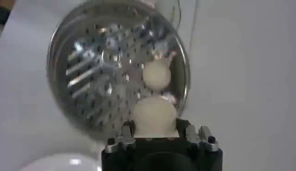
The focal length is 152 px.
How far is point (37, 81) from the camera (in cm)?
40.4
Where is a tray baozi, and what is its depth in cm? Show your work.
Position in the image: (157, 74)
Edges: (155, 60), (159, 90)
Apparent span = √((159 - 155)² + (90 - 60)²) = 30 px
Actual span ≈ 7.6 cm
Depth = focal length · actual span / apparent span = 152 · 7.6 / 30 = 38.5 cm
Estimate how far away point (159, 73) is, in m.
0.361
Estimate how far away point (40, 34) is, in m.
0.420
